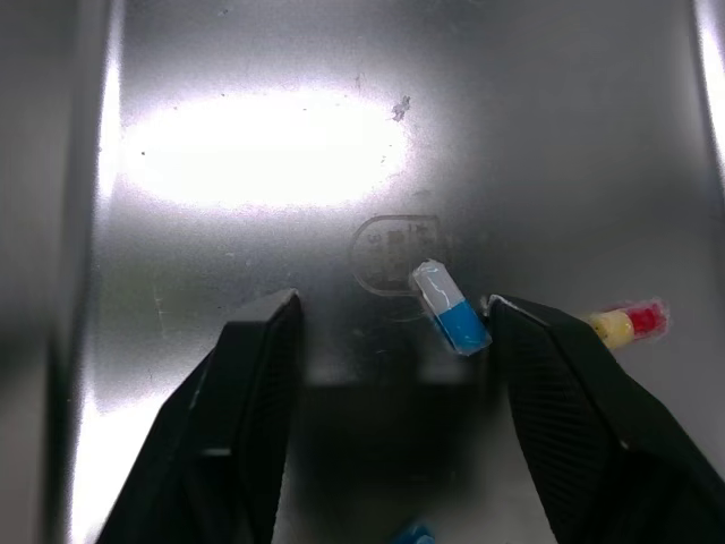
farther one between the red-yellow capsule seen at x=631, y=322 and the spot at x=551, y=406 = The red-yellow capsule seen at x=631, y=322
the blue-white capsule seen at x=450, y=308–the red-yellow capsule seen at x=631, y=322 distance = 4.4 cm
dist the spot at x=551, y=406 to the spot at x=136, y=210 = 9.6 cm
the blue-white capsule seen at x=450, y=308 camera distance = 10.1 cm
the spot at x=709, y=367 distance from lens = 10.5 cm
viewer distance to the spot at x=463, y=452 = 9.8 cm
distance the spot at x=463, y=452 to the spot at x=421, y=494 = 1.3 cm
